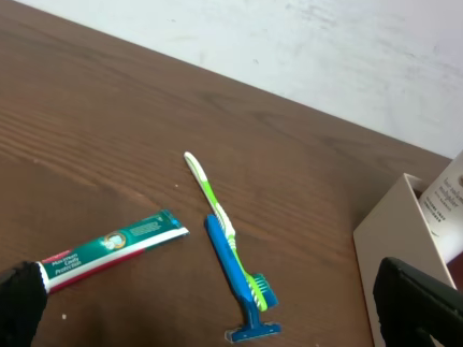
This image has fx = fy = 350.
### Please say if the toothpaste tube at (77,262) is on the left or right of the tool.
Left.

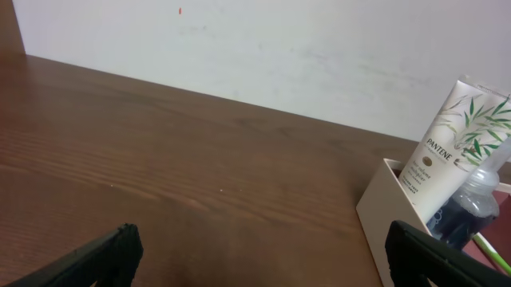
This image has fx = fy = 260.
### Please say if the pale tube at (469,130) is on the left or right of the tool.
Right.

